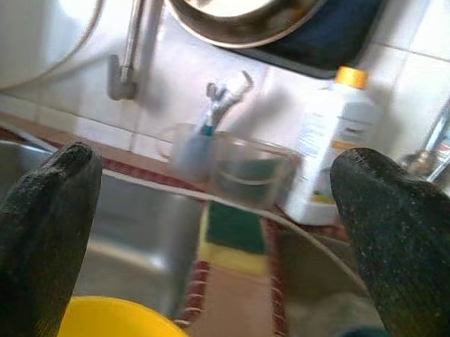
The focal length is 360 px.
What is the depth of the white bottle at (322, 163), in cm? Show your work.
Actual span: about 22.4 cm
Endpoints: (299, 222), (359, 70)
Span in pixels = sqrt((359 - 299)^2 + (222 - 70)^2) = 163 px
Depth = focal length * actual span / span in pixels = 360 * 22.4 / 163 = 49.5 cm
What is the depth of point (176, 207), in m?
0.53
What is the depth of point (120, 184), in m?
0.55
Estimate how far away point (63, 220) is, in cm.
7.1
